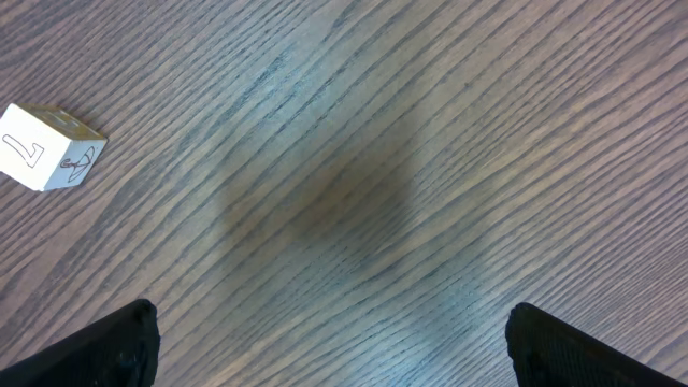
What's the remaining forward stroke to the block? -> Around 0.081 metres to go.
I'm trying to aim at the block — tell me the sideways and up/down shift. -> It needs 0.134 metres left and 0.024 metres up.
